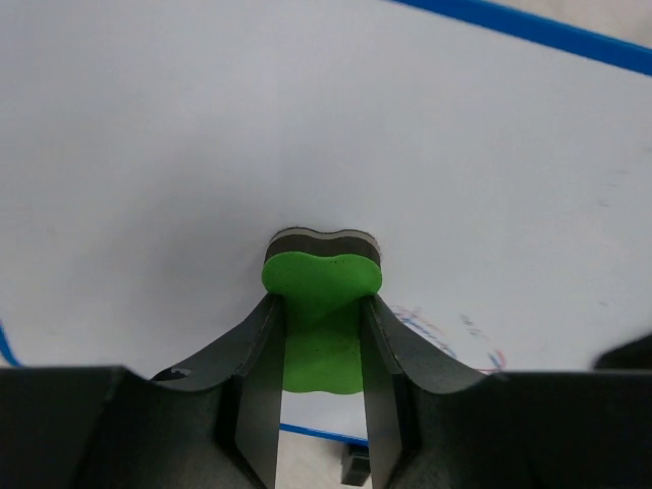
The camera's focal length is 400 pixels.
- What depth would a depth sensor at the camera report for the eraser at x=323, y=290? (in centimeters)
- 12.9 cm.
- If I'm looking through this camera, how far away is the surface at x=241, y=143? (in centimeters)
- 12.9 cm.
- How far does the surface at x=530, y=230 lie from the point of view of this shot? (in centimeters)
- 12.9 cm.
